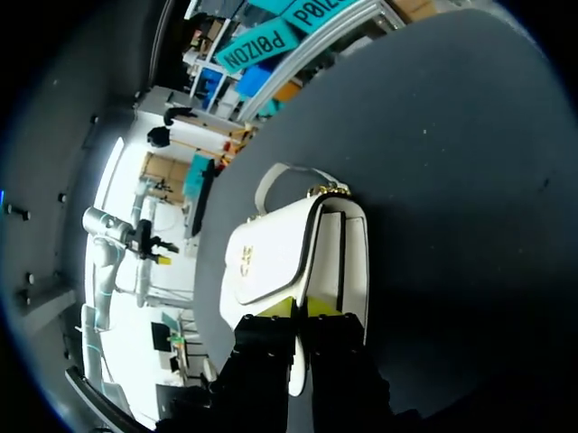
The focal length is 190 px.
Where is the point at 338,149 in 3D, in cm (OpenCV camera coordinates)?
(4.5, -8.7, 20.6)

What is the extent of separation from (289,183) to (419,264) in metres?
0.21

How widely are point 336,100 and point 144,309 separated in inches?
148.13

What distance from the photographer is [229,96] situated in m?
2.60

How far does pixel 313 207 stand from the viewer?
0.417 ft

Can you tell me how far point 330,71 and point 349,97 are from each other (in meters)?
0.12

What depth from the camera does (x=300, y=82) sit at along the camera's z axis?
1.34 metres

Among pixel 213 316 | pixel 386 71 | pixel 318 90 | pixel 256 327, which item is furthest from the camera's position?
pixel 213 316

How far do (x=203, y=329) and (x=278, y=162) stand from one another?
622 millimetres

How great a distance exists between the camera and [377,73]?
0.17 m

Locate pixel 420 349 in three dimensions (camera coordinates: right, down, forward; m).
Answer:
(0.083, 0.085, 0.090)

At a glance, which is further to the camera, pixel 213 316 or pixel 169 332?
pixel 169 332

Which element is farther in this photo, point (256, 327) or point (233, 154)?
point (233, 154)

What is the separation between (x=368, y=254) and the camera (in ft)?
0.44

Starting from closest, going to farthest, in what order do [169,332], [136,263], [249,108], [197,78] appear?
[249,108], [136,263], [197,78], [169,332]

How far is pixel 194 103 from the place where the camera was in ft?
9.14

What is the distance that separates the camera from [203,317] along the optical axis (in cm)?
56.5

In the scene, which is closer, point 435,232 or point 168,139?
point 435,232

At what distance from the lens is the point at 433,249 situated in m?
0.11

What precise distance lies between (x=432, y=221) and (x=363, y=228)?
52mm

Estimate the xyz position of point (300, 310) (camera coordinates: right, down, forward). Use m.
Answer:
(0.001, 0.050, 0.103)

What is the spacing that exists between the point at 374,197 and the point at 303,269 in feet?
0.29

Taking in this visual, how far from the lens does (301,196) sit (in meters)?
0.24
